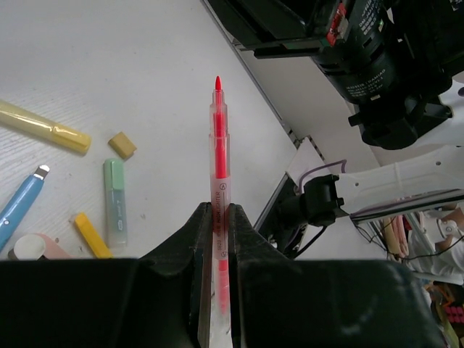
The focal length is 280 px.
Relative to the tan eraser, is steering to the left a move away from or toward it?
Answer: toward
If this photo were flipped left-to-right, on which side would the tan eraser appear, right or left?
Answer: right
